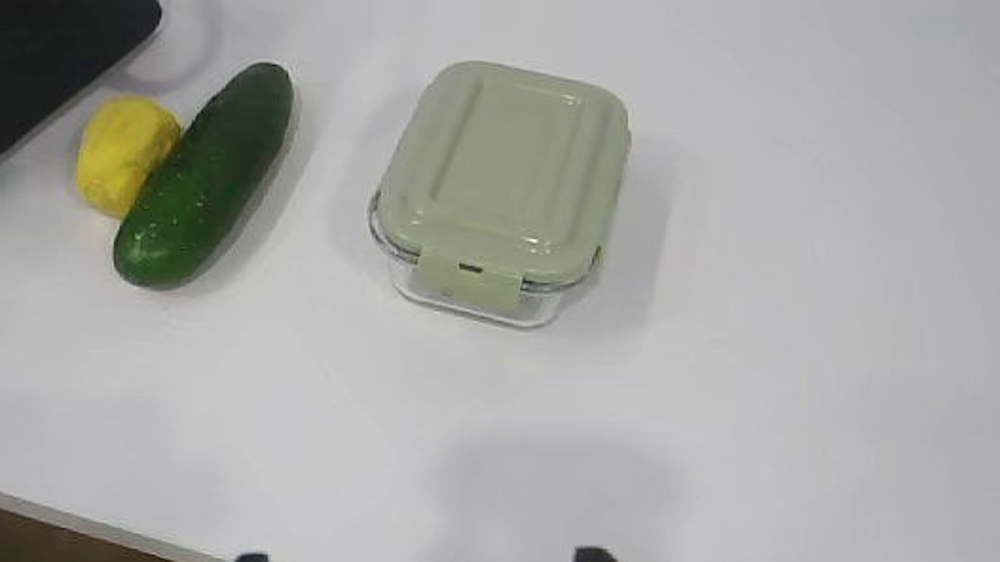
(1) Could you tell me whether the lunch box would fit into a gap 9 centimetres wide? Return JSON.
Solution: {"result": false}
(2) Find the lemon and give the pixel. Return JSON.
Solution: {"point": [126, 154]}
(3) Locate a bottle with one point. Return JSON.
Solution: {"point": null}
